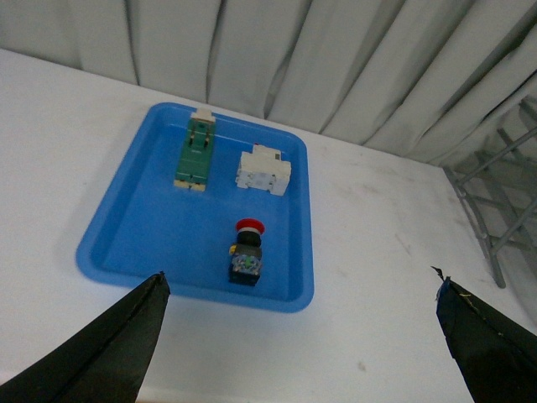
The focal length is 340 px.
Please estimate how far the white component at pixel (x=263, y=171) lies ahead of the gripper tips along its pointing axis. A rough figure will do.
Estimated 37 cm.
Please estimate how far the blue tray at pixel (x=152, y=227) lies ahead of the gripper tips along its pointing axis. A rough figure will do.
Estimated 28 cm.
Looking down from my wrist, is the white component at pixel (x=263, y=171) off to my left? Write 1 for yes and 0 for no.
1
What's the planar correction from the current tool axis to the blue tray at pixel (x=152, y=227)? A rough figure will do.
The sideways and vertical offset from the gripper's axis to the blue tray at pixel (x=152, y=227) is 16 cm left and 17 cm down.
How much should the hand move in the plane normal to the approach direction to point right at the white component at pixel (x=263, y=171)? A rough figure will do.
To center the white component at pixel (x=263, y=171) on the tool axis, the gripper moves 1 cm left and 13 cm down.
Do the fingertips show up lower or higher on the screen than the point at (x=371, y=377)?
In the photo, the fingertips appear higher than the point at (x=371, y=377).
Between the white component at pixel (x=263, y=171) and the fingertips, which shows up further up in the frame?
The white component at pixel (x=263, y=171) is further up in the frame.
